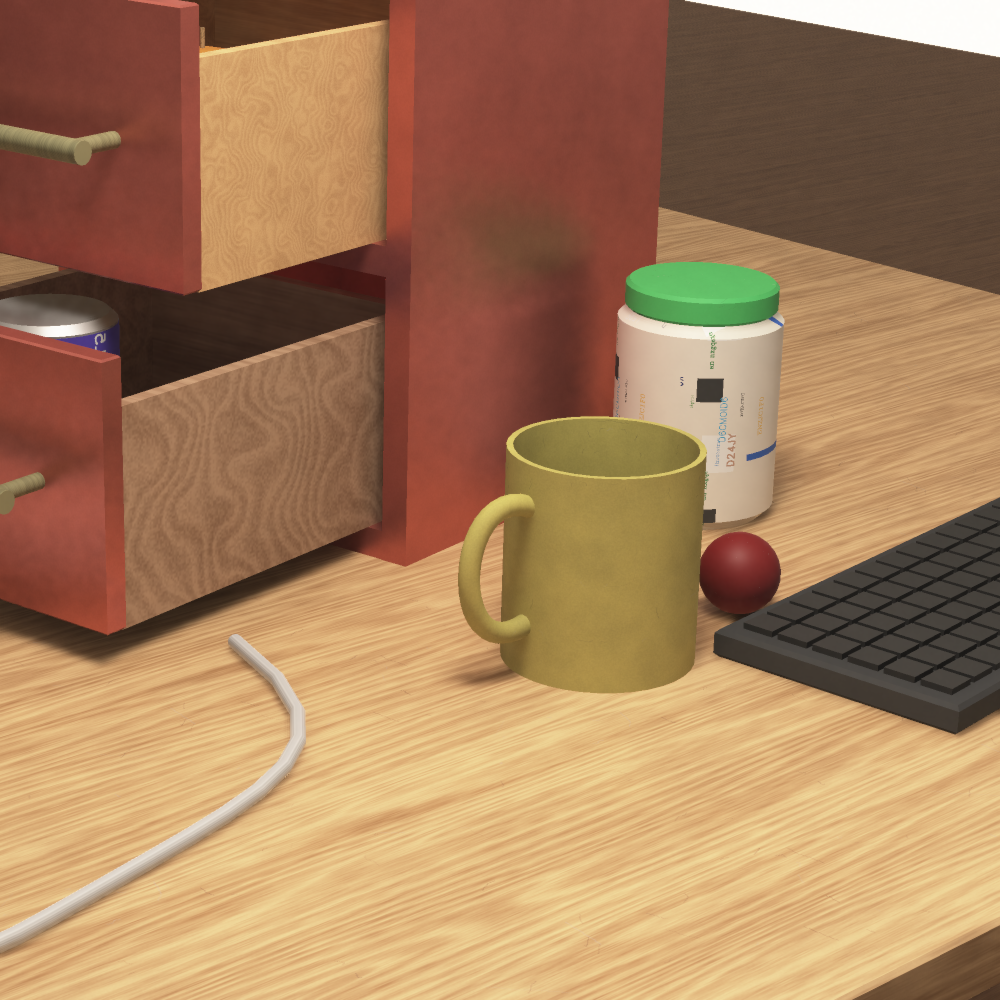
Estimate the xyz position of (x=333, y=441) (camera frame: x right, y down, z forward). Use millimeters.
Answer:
(-82, -29, 1273)

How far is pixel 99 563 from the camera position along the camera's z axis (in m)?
1.155

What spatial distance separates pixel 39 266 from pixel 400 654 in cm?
74.8

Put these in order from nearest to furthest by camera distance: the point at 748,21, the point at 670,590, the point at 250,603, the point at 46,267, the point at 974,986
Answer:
the point at 974,986 < the point at 670,590 < the point at 250,603 < the point at 46,267 < the point at 748,21

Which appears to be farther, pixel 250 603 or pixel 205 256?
pixel 250 603

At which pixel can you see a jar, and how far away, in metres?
(707, 373), 1.332 metres

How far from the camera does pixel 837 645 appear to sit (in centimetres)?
117.7

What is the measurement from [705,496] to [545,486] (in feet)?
0.766

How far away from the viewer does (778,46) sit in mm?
6533

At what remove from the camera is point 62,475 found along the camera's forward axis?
115.5 cm

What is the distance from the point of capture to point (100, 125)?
115.9 cm

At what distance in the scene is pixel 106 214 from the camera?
3.843 ft

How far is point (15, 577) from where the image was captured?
3.907 ft

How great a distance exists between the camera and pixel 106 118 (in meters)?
1.156

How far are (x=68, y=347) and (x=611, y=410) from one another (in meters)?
0.387

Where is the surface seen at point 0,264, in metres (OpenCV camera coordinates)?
(-0.356, -0.168, 1.849)

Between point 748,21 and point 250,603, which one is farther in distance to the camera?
point 748,21

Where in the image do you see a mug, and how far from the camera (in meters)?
[594, 554], 1.139 meters

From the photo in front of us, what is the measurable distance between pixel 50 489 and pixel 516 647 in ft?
0.726
